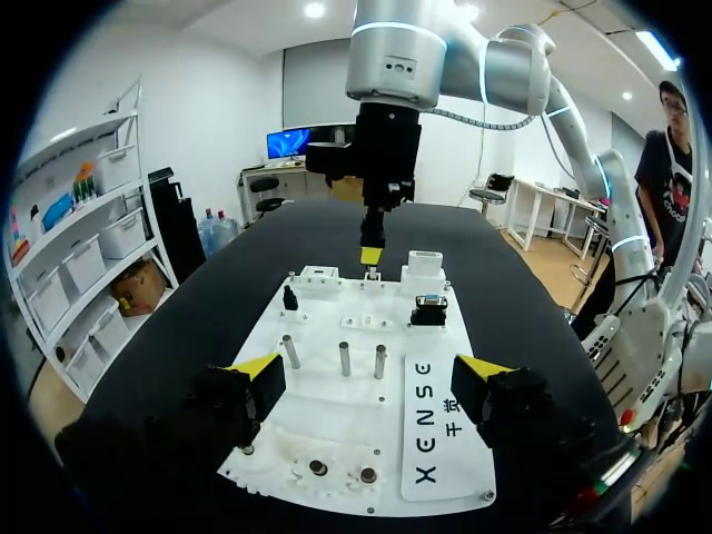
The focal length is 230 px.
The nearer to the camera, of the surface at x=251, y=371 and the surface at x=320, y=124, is the surface at x=251, y=371.
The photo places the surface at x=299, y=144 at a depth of 8.6 feet.
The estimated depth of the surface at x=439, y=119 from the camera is 8.0 feet.
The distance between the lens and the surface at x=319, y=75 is 7.9 feet.
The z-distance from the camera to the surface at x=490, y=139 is 7.9 feet.
